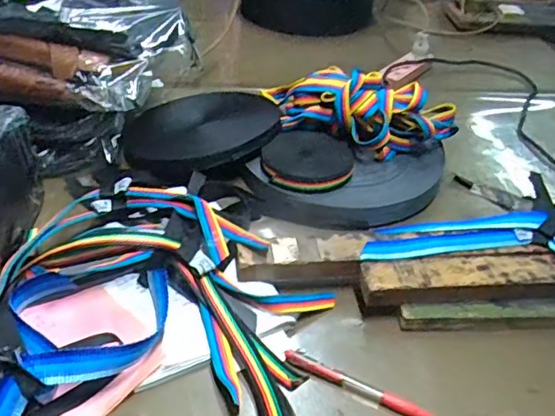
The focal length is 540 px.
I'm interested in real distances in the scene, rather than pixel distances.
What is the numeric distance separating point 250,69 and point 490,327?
910 millimetres

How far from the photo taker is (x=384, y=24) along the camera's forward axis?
113.8 cm

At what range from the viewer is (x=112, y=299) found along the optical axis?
0.50 meters

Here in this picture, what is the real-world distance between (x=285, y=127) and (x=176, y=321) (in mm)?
333

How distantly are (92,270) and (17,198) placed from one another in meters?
0.11

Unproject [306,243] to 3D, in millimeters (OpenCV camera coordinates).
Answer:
(29, 35, 530)

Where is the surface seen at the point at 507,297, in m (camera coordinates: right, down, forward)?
(0.222, 0.086, 0.517)

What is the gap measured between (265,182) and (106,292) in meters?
0.23

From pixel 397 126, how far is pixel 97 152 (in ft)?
1.22

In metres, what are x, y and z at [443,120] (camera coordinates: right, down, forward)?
(0.206, -0.109, 0.669)

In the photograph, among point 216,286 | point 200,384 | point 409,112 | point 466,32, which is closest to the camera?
point 200,384

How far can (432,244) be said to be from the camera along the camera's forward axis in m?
0.54

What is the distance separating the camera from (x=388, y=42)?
110.3cm

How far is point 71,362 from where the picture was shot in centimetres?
41.9

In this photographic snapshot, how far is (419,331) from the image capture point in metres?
0.50

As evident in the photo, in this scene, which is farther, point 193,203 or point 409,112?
point 409,112

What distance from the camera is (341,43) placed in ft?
3.87

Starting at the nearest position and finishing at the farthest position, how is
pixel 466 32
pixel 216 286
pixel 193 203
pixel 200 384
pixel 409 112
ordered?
pixel 200 384, pixel 216 286, pixel 193 203, pixel 409 112, pixel 466 32

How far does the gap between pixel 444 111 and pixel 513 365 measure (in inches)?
12.69

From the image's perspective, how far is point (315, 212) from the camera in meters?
0.62

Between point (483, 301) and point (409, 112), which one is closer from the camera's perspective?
point (483, 301)

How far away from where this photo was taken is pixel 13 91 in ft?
1.96

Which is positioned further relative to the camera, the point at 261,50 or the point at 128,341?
the point at 261,50
